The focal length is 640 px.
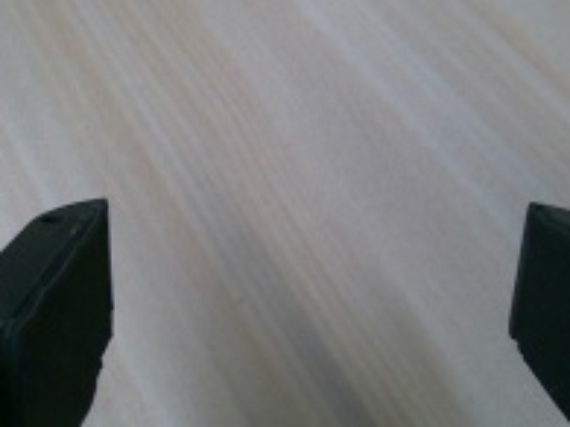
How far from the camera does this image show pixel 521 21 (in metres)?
0.16

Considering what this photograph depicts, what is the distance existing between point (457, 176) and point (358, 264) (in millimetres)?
31

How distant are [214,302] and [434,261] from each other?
0.162 ft

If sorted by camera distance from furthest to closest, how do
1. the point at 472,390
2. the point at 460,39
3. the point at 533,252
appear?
the point at 460,39, the point at 472,390, the point at 533,252

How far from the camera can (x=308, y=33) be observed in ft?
0.53

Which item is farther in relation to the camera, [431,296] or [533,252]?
[431,296]

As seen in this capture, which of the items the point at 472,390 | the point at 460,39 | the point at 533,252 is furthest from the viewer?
the point at 460,39

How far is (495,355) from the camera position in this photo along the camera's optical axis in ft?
0.45

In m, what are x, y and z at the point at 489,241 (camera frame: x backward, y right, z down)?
(-0.144, 0.045, 0.006)

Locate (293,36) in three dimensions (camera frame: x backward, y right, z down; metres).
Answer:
(-0.160, 0.002, -0.045)

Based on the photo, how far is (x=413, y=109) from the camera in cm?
15.3

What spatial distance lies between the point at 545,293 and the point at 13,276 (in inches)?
2.85

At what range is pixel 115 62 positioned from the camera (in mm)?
160

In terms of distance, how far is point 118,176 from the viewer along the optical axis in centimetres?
15.1

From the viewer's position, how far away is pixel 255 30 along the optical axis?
0.16m

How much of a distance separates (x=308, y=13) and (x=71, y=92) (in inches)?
2.51

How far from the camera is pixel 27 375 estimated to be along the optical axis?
0.07m

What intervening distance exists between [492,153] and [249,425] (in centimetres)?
8.2

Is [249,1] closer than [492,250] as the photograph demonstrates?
No

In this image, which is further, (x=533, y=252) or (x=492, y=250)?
(x=492, y=250)

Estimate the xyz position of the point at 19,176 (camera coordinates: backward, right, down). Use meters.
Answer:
(-0.152, -0.065, -0.009)

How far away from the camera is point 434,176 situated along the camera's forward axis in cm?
14.8

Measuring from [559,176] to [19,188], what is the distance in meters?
0.13
